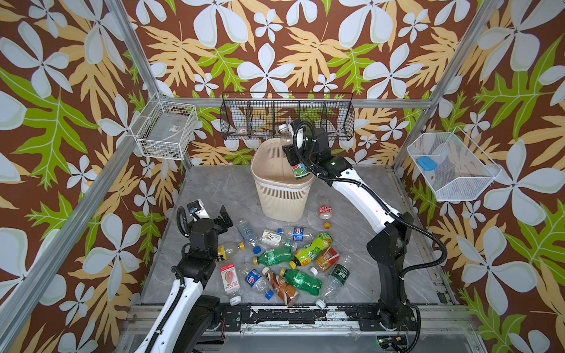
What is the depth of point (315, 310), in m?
0.782
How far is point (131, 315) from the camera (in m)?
0.770
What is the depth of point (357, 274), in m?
0.859
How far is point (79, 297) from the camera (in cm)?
57.6
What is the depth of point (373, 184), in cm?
115.8
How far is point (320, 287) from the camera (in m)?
0.788
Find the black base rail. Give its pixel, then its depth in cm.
(246, 319), 76.4 cm
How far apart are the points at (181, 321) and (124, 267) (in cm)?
42.0
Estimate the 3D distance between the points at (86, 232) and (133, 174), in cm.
25.6
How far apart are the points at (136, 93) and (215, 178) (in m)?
0.509
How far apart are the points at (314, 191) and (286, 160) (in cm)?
23.7
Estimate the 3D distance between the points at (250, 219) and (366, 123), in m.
0.724
